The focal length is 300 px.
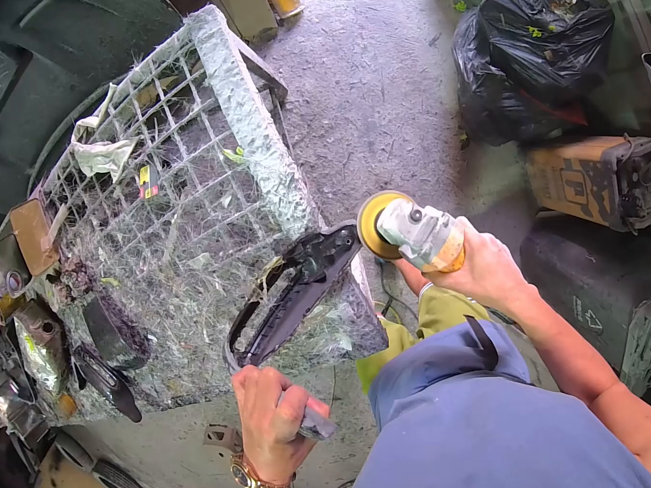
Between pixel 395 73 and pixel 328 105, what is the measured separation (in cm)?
32.1

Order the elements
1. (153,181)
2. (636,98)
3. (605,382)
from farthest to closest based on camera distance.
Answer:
(636,98) > (153,181) > (605,382)

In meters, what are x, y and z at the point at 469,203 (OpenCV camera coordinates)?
(0.659, -0.188, 1.252)

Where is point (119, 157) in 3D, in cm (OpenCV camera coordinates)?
(-36.8, -14.4, 41.4)

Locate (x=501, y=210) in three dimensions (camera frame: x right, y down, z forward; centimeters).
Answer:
(85.2, -16.4, 126.2)

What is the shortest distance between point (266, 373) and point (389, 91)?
1.20 m

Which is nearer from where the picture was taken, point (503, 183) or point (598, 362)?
point (598, 362)

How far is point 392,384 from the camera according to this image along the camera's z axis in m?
0.52

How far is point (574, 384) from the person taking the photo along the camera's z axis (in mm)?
239

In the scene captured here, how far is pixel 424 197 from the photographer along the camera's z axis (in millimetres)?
1241

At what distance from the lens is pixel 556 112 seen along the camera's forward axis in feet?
2.61

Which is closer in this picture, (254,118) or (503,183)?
(254,118)

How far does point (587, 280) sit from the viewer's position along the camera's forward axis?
77.5 centimetres

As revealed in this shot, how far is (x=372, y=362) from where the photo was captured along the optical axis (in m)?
0.65

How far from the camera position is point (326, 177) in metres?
1.22

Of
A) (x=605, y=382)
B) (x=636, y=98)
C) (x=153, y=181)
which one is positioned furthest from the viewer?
(x=636, y=98)

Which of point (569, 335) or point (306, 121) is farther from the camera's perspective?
point (306, 121)

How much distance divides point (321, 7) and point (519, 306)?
1.34 metres

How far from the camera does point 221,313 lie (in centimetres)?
48.2

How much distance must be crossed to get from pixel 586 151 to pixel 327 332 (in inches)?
41.05

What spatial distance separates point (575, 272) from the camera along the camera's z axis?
2.739 feet

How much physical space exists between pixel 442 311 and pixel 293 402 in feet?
1.81

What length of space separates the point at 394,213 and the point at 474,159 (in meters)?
1.09
